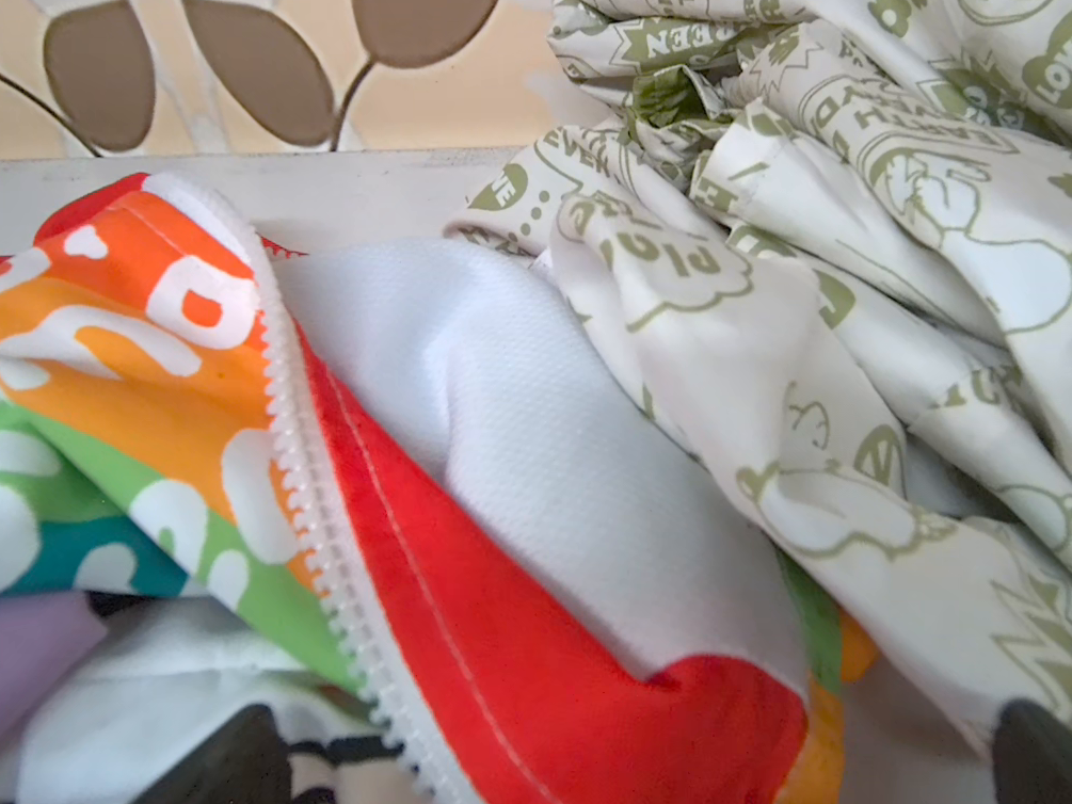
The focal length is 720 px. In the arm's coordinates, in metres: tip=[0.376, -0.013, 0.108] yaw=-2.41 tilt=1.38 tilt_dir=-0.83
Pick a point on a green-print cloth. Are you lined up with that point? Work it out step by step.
Green-print cloth: pixel (955, 216)
Going straight down, the gripper lands at: (629, 802)
Gap right in the picture: about 0.070 m
Gap up in the picture: about 0.093 m
Picture right, in the arm's axes = (cos(yaw), sin(yaw)) = (cos(-2.41), sin(-2.41)) = (-0.744, -0.668)
Picture up, in the arm's axes = (-sin(yaw), cos(yaw)) = (0.668, -0.744)
Move = gap right * picture right + gap up * picture up = 0.070 * (-0.744, -0.668) + 0.093 * (0.668, -0.744) = (0.010, -0.116) m
Goal = tip + move = (0.376, -0.013) + (0.010, -0.116) = (0.386, -0.129) m
Length of the move = sqrt(0.010^2 + (-0.116)^2) = 0.116 m
Lined up (within 0.02 m)? 0.116 >= 0.02, so no
